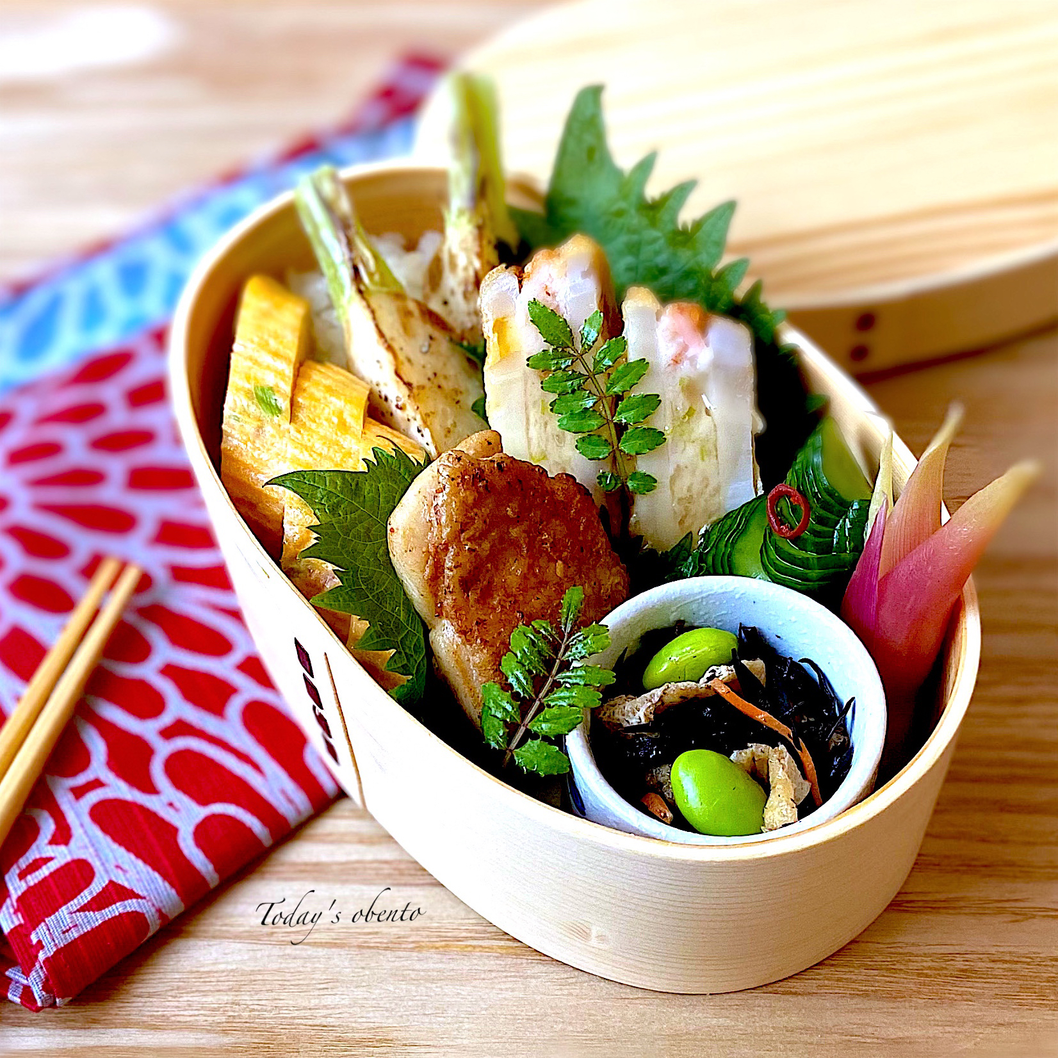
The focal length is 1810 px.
Which is further off, the rolled omelet piece at (262, 402) or the wooden bento box at (506, 824)?
(1) the rolled omelet piece (2) the wooden bento box
Answer: (1) the rolled omelet piece
Depth estimate for the browned chicken slice at (495, 558), please.
(1) 0.169 m (2) 0.347 m
Answer: (2) 0.347 m
Length of the straight line joining the sansho leaf sprig at (598, 396) and the rolled omelet piece at (262, 402)?
(1) 0.040 m (2) 0.077 m
Answer: (2) 0.077 m
how big is the wooden bento box at (506, 824) lengthwise
(1) 0.173 m (2) 0.091 m
Answer: (1) 0.173 m
